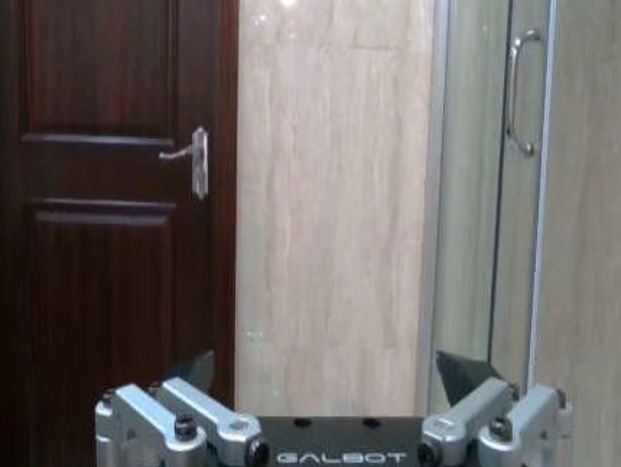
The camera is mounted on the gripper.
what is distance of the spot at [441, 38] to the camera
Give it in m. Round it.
~1.2 m

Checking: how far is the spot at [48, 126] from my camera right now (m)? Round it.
~1.3 m

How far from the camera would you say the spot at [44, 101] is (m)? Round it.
~1.3 m

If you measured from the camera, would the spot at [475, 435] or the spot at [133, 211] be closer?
The spot at [475, 435]

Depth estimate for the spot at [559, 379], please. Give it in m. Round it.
~1.3 m

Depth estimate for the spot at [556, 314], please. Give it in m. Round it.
~1.3 m

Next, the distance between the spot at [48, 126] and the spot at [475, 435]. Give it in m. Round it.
~1.4 m

